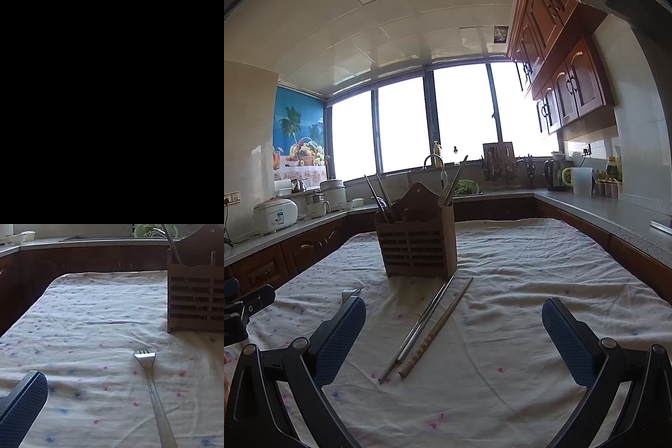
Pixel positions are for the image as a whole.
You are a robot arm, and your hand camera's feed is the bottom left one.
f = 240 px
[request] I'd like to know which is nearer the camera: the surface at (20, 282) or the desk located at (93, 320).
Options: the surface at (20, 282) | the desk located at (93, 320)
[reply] the desk located at (93, 320)
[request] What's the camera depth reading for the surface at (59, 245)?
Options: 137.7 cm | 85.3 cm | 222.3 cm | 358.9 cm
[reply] 137.7 cm
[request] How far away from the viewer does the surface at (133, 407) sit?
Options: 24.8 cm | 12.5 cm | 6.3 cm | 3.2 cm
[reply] 24.8 cm
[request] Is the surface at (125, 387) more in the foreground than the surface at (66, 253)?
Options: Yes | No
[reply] Yes
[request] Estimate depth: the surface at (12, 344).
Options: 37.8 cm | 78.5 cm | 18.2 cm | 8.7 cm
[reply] 37.8 cm
